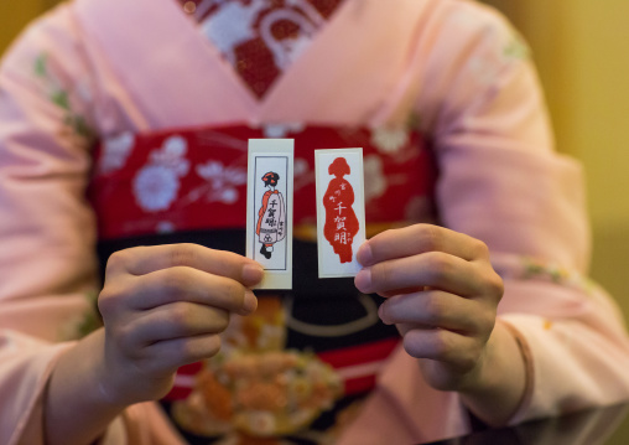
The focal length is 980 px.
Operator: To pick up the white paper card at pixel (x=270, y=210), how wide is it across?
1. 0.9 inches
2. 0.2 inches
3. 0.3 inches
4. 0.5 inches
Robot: 1. 0.9 inches
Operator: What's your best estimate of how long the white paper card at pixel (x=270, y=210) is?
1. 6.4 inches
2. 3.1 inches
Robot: 2. 3.1 inches
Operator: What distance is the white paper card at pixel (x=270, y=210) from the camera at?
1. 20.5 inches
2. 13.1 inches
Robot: 1. 20.5 inches
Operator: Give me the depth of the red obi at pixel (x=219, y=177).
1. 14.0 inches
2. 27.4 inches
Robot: 2. 27.4 inches
